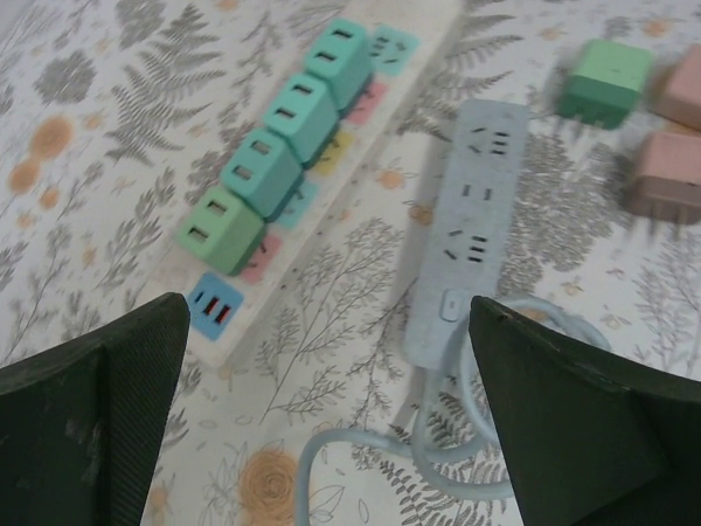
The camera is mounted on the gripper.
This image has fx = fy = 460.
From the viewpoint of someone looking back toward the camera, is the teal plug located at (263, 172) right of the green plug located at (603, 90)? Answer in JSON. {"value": "yes"}
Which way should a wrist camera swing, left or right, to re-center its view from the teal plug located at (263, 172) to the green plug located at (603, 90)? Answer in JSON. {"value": "right"}
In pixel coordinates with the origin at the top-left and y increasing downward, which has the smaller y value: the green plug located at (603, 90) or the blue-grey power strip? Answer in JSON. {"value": "the green plug"}
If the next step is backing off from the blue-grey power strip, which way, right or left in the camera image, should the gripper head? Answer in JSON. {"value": "left"}
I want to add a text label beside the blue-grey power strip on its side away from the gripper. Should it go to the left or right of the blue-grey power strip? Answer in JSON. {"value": "right"}
